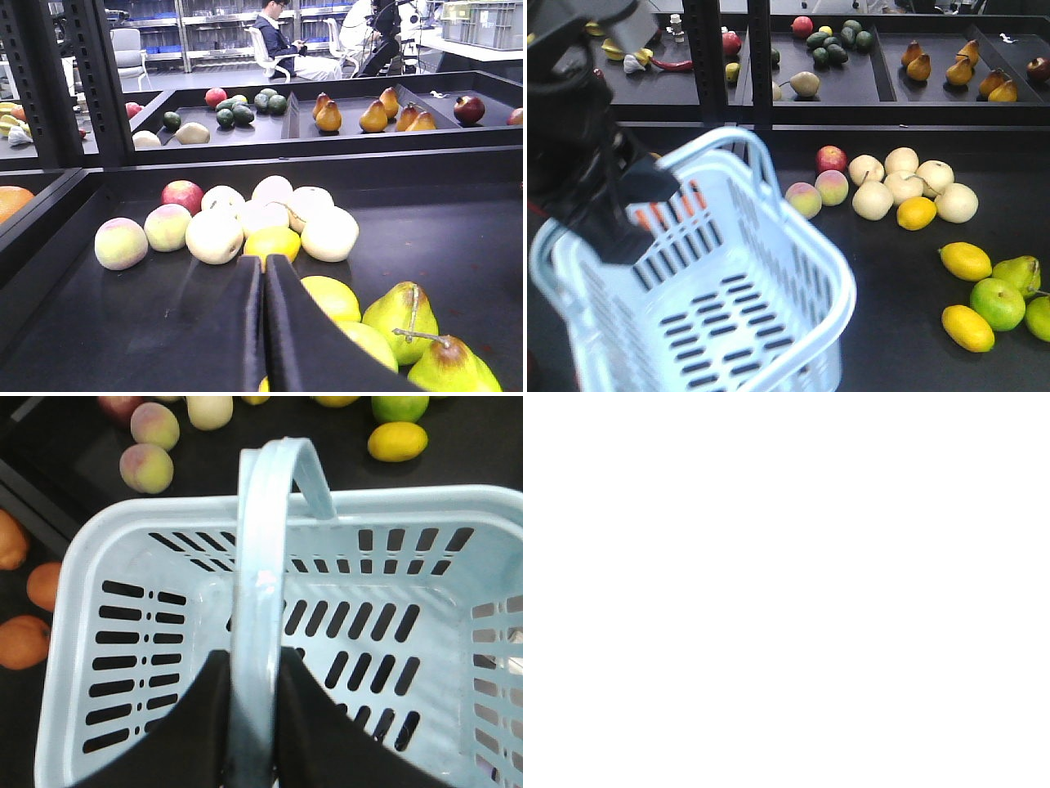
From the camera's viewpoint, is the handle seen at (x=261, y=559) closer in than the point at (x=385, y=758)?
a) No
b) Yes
a
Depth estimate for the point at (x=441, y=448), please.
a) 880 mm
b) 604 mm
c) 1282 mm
b
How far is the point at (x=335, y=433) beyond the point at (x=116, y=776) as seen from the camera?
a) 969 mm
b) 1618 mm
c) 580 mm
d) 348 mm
c
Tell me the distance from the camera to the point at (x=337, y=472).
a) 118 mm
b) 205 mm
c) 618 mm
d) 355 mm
c
